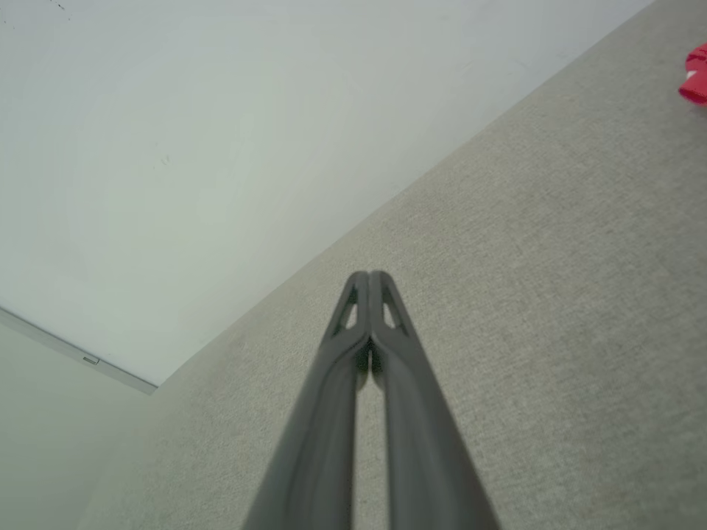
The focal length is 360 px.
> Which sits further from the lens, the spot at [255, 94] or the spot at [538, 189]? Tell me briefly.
The spot at [255, 94] is further.
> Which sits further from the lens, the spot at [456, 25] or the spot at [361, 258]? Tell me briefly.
The spot at [456, 25] is further.
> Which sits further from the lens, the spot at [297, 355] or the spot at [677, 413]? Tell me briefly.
The spot at [297, 355] is further.
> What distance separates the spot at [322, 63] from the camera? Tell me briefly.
55.1 cm, roughly.
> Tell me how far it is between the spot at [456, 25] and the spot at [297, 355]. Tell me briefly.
roughly 51.1 cm
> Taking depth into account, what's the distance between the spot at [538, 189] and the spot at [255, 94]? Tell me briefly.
The distance is about 49.0 cm.
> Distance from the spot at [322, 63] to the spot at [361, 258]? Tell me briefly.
Estimated: 34.5 cm.
